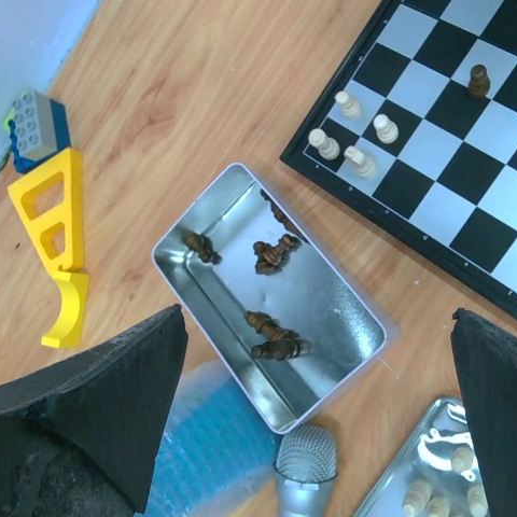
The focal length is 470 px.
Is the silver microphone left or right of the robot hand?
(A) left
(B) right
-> (A)
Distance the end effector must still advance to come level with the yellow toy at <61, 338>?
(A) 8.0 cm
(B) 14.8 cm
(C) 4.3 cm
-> (B)
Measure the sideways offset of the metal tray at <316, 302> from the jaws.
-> 0.5 cm to the left
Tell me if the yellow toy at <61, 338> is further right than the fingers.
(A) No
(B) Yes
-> (A)
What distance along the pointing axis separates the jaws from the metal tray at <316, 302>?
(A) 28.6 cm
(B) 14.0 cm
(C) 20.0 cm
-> (B)
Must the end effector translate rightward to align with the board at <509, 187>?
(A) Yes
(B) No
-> (A)
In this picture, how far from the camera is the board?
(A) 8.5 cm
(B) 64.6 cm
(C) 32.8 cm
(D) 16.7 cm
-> (C)
